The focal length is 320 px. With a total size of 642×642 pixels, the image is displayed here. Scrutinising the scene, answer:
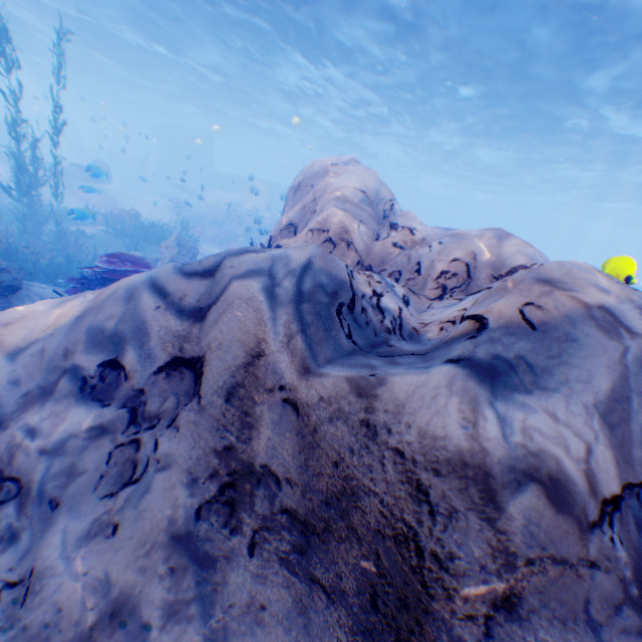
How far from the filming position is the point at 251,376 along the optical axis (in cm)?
236

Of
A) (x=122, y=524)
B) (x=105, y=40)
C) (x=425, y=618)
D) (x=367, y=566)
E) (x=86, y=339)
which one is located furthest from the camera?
(x=105, y=40)

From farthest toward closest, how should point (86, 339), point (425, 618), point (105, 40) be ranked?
point (105, 40), point (86, 339), point (425, 618)

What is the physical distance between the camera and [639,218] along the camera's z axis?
41.3 meters

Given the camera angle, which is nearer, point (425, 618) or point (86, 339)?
point (425, 618)

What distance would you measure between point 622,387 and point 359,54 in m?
21.7

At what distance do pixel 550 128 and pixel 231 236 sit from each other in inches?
919

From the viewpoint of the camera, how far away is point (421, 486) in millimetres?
1710

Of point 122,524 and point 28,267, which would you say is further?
point 28,267

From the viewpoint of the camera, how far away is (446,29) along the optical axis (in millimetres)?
13875

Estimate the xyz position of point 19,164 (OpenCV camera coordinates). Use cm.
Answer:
(-1056, -550, 1125)

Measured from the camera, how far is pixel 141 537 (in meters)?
2.04

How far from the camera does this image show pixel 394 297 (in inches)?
124

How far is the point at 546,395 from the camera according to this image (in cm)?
186

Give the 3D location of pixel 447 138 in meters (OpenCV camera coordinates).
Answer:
(11.09, -15.92, 28.06)

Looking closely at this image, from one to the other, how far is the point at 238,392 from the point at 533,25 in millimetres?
18021

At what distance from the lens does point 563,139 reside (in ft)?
74.0

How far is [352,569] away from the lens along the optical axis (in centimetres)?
200

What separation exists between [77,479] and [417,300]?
3.71m

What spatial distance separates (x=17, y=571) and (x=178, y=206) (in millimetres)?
27586

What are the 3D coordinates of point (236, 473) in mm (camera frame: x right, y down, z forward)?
(-599, 1082, 2270)

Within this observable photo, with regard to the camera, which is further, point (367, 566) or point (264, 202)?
point (264, 202)

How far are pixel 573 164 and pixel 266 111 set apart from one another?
28.6 meters
